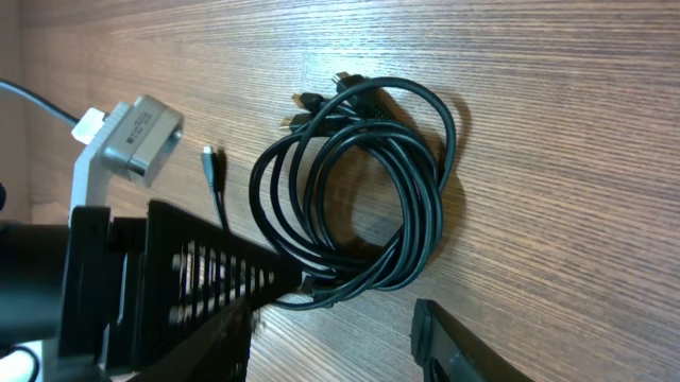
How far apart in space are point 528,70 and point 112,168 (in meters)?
0.225

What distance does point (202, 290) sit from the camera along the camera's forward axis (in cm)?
14.8

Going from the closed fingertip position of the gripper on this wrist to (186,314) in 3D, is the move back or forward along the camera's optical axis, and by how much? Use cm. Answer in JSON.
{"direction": "forward", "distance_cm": 4.8}

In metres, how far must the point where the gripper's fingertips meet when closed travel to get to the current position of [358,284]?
0.130

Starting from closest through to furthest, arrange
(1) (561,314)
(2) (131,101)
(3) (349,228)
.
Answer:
(1) (561,314) → (3) (349,228) → (2) (131,101)

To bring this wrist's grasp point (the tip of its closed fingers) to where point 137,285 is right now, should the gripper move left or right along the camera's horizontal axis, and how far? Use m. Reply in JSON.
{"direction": "left", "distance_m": 0.079}

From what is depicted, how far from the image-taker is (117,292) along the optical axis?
0.137 m

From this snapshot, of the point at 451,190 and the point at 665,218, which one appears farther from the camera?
the point at 451,190

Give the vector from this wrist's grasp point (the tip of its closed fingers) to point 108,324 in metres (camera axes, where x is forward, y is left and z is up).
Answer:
(0.036, 0.087, -0.016)

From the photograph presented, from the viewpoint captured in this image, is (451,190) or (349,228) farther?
(349,228)

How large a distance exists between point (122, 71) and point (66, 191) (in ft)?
0.868

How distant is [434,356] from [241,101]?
0.274 m

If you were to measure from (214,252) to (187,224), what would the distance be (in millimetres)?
17

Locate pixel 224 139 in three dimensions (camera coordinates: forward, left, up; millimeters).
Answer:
(321, 104, 47)

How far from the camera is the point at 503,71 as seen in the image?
0.189 meters

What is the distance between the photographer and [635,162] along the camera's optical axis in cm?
16.2

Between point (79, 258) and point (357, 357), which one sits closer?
point (79, 258)

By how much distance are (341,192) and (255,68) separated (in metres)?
0.132

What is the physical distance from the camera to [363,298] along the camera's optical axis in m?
0.256

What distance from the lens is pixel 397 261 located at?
0.211 metres

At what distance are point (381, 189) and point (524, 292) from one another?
4.14 inches

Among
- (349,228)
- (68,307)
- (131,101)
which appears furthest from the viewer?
(131,101)

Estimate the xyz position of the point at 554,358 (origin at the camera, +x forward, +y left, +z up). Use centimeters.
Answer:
(19.0, -12.1, -9.4)

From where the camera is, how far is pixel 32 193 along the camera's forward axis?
0.637 m

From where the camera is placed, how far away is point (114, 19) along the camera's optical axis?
0.409 meters

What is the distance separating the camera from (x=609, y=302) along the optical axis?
0.570 feet

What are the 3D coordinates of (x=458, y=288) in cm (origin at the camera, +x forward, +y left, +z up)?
(21.6, -7.7, -6.2)
